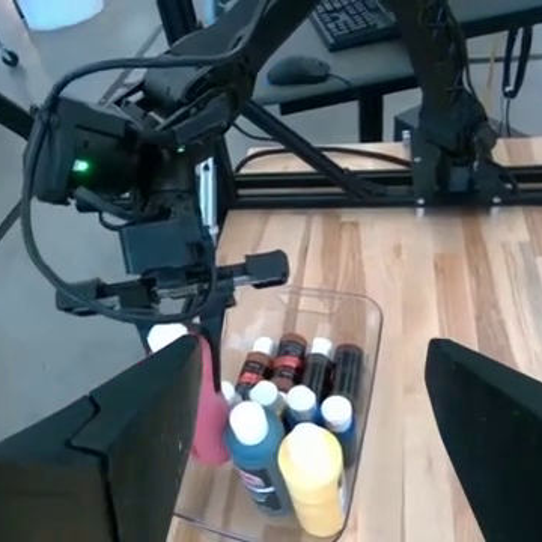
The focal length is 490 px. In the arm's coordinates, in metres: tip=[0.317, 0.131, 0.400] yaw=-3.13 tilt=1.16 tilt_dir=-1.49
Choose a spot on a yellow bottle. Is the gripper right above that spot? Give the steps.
Yellow bottle: at (310, 453)
Spot straight below the gripper: below the image
Gap right in the image ≈ -0.020 m
Gap up in the image ≈ 0.094 m
Image right, in the arm's axes = (cos(yaw), sin(yaw)) = (cos(-3.13), sin(-3.13)) = (-1.000, -0.012)
Image up, in the arm's axes = (-sin(yaw), cos(yaw)) = (0.012, -1.000)
Move = gap right * image right + gap up * image up = -0.020 * (-1.000, -0.012) + 0.094 * (0.012, -1.000) = (0.021, -0.094) m
Goal = tip + move = (0.317, 0.131) + (0.021, -0.094) = (0.338, 0.037) m
Length of the move = sqrt(0.021^2 + (-0.094)^2) = 0.096 m
Lined up (within 0.02 m)? 0.096 >= 0.02, so no
